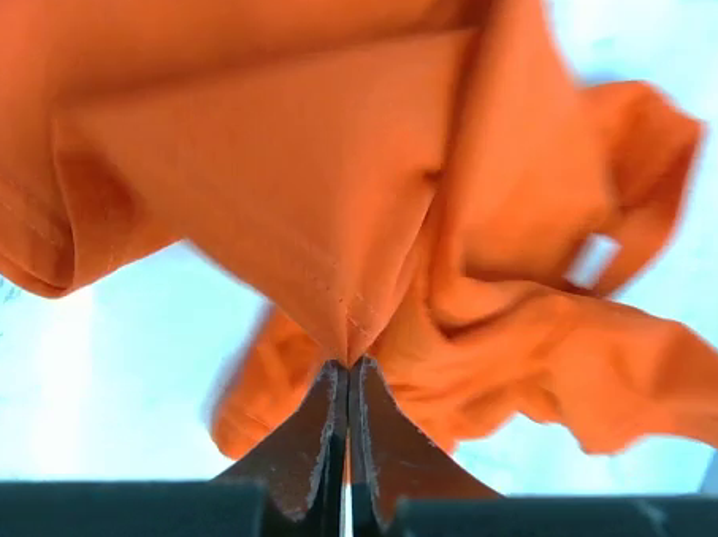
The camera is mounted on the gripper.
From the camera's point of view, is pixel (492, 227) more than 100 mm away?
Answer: Yes
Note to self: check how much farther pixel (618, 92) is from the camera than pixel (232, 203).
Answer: 113 mm
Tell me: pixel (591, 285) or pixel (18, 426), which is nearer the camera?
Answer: Pixel (18, 426)
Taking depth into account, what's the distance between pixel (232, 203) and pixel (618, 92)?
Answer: 209 mm
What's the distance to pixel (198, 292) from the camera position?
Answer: 227 mm
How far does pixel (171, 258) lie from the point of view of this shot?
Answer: 217 mm
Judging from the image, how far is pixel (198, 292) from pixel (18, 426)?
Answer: 74 mm
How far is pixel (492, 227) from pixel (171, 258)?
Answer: 133 mm
